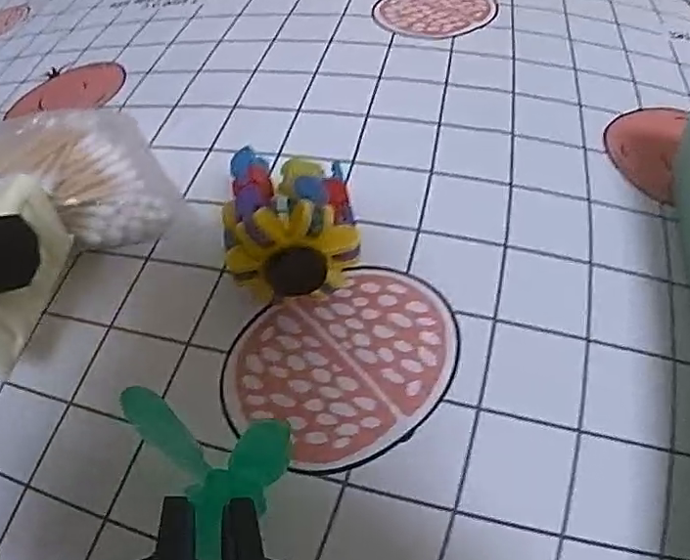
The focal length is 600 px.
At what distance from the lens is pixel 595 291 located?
179 millimetres

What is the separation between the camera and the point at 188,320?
18.3 cm

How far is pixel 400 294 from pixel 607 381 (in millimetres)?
68

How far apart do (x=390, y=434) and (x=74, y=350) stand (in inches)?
4.09

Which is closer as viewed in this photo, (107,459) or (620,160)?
(107,459)

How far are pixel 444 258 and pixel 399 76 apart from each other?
0.343ft

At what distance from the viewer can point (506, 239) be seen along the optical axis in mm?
194

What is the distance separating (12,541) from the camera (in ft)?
0.456

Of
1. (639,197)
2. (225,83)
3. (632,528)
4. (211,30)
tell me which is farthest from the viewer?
(211,30)

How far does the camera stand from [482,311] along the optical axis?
177mm

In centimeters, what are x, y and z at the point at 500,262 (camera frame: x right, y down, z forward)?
(5.0, -0.6, 18.8)

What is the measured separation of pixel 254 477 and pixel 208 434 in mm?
27

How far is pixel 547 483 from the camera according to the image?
0.144 meters

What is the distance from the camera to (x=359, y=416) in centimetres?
15.9

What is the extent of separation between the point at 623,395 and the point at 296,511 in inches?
3.83

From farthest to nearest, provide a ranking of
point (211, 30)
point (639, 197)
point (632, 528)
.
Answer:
point (211, 30), point (639, 197), point (632, 528)

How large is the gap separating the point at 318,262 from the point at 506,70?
0.150 meters

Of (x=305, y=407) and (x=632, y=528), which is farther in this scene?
(x=305, y=407)

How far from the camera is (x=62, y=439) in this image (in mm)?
160

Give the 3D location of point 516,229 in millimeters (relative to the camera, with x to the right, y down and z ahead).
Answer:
(58, -18, 196)

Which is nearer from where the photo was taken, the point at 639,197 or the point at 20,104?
the point at 639,197

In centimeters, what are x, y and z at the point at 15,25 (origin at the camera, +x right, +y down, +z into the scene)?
(-22.5, -19.6, 36.3)

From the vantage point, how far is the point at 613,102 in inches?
9.38
